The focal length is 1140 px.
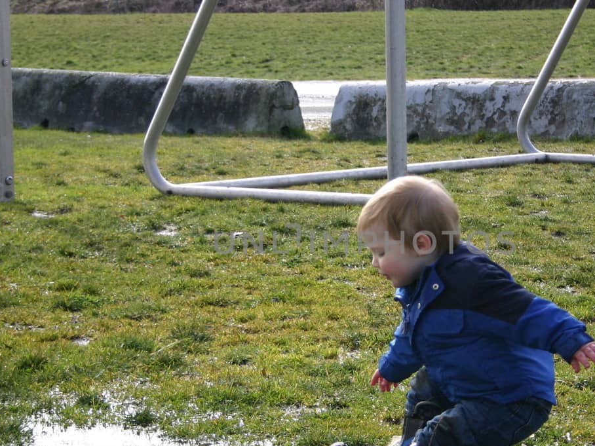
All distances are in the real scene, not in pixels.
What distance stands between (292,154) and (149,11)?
997 inches

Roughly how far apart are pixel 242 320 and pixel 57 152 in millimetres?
6490

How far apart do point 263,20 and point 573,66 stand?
37.6 ft

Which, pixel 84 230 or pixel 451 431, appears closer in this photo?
pixel 451 431

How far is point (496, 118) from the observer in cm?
1137

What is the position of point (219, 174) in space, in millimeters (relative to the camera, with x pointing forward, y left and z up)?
(8923, 610, 378)

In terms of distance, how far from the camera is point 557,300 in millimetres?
4502

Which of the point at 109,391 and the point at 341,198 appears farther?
the point at 341,198

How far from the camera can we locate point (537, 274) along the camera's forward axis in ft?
16.4

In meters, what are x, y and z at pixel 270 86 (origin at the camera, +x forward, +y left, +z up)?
(12.08, 0.29, 1.45)

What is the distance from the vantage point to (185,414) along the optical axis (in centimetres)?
329

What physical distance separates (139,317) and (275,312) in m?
0.54

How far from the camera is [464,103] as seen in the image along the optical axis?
37.8 ft

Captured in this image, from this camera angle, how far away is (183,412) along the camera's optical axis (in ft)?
10.8

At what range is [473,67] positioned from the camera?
23.1m

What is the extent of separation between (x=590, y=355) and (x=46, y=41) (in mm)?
29334

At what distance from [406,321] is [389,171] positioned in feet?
9.85

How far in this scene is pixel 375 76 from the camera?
21992 millimetres

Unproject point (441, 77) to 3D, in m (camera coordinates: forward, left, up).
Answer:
(21.51, -2.74, 2.77)

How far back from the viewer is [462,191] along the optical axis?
24.5 feet

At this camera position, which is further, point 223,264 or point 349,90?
point 349,90

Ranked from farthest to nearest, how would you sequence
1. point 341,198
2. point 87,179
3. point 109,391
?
point 87,179
point 341,198
point 109,391

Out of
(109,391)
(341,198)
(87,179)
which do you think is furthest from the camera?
(87,179)
